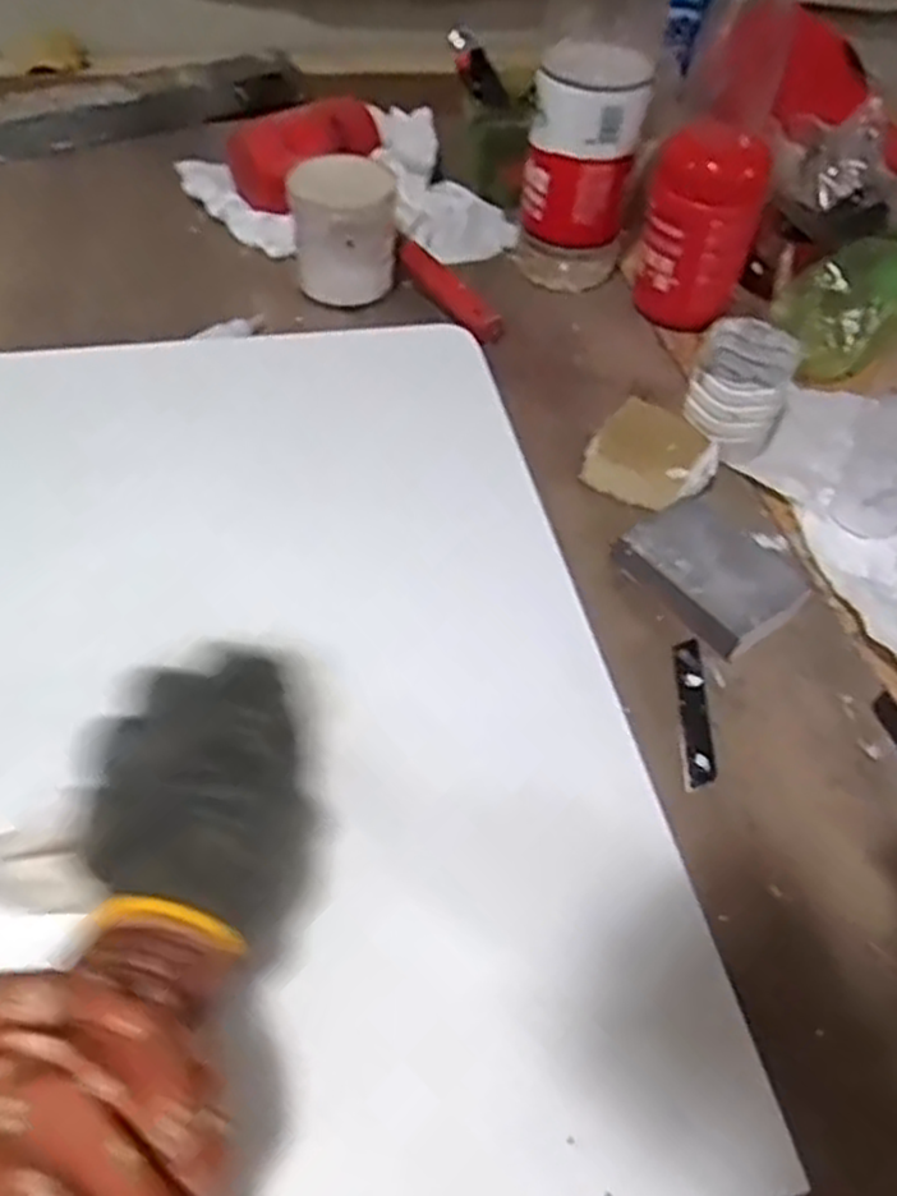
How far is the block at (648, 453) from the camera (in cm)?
60.8
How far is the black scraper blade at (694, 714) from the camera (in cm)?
51.1
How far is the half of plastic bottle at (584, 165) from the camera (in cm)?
75.2
